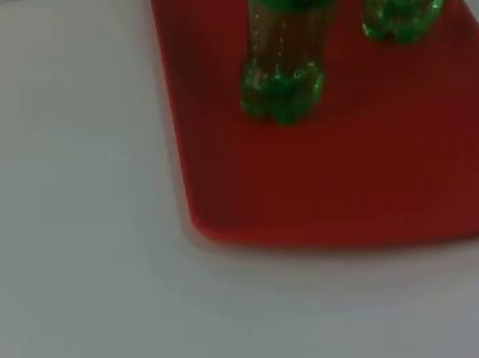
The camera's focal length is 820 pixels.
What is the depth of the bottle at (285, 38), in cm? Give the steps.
Actual size ~ 5.2 cm
Edge pixels: (249, 35), (324, 42)
Size in pixels = sqrt((324 - 249)**2 + (42 - 35)**2) = 75 px
Distance = focal length * actual size / size in pixels = 820 * 5.2 / 75 = 56.9 cm
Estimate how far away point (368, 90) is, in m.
0.633
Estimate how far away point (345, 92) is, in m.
0.633
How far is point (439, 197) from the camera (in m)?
0.556
